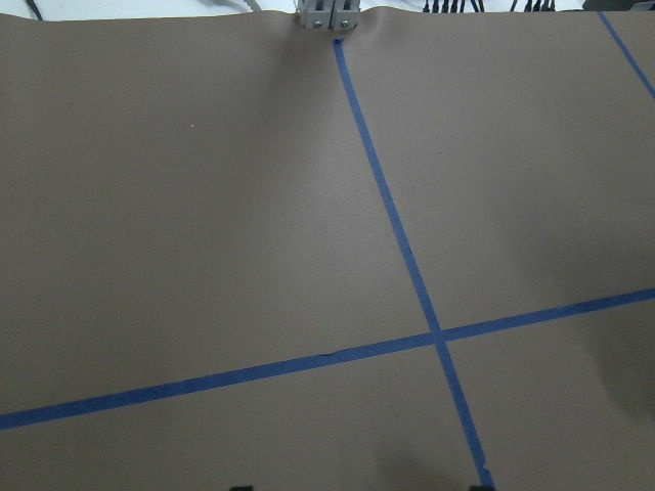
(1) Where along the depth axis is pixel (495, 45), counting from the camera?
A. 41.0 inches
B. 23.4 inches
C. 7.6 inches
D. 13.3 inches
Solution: B
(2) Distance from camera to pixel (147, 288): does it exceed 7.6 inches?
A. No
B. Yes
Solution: B
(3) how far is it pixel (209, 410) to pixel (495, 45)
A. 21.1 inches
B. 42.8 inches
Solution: A
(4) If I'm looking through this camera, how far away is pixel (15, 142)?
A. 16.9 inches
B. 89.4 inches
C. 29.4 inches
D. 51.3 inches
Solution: A
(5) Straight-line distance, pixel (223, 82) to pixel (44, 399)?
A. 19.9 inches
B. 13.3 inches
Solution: B
